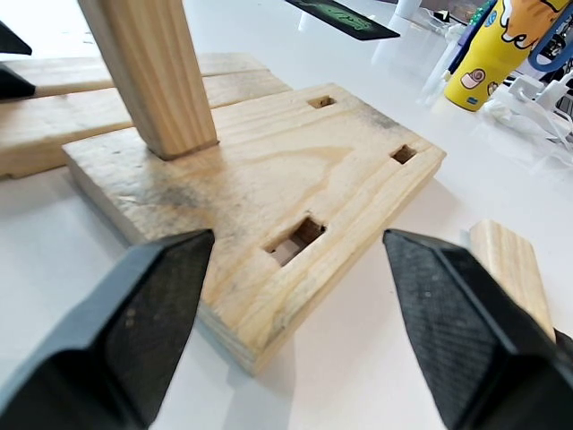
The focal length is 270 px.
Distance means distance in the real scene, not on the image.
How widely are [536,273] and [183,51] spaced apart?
231 mm

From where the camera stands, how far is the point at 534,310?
147 millimetres

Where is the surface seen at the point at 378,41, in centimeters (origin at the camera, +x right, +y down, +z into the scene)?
(18.9, -40.7, 59.6)

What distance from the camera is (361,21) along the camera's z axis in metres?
0.682

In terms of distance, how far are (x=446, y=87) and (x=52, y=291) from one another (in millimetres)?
571

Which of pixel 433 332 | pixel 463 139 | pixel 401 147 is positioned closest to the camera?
pixel 433 332

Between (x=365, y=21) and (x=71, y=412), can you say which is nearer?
(x=71, y=412)

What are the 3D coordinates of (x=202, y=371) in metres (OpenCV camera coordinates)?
(-0.035, 0.057, 0.108)

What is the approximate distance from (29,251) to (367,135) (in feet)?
0.710

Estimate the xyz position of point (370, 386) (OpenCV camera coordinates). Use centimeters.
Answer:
(3.5, 7.0, 12.1)

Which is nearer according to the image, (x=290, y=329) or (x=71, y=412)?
(x=71, y=412)

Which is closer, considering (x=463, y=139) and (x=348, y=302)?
(x=348, y=302)

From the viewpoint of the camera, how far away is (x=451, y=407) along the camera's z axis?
6.2 cm

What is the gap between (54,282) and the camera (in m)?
0.113

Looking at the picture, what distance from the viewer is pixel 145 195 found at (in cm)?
12.1

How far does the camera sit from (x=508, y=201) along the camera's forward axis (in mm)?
274

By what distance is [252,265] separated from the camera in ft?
0.369

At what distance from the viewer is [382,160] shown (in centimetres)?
19.7

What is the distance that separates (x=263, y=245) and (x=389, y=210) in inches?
3.32

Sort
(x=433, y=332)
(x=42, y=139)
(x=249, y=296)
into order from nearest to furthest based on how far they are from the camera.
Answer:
(x=433, y=332), (x=249, y=296), (x=42, y=139)

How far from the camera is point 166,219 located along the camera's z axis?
116 millimetres

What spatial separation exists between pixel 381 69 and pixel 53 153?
0.477m

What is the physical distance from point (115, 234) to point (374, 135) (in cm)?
19.1
